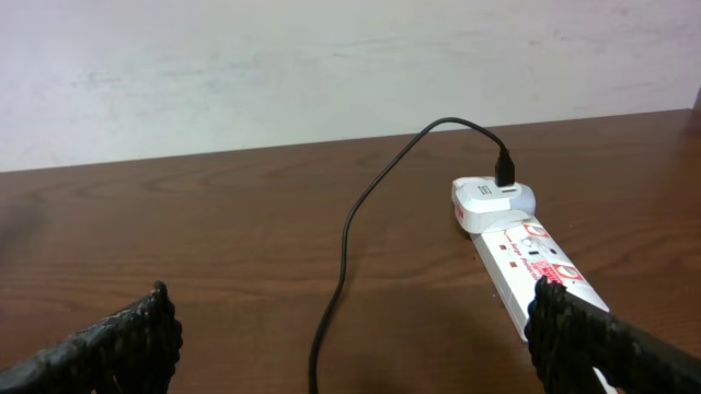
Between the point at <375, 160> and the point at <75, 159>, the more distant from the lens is the point at <75, 159>.
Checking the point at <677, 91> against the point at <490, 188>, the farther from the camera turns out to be the point at <677, 91>.
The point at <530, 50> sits 21.6 inches from the camera.
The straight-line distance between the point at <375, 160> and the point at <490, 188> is 9.0 inches.
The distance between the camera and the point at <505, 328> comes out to 10.9 inches.
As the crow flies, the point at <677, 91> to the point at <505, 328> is 23.3 inches.
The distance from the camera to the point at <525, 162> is 19.2 inches.
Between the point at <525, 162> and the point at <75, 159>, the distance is 29.7 inches.
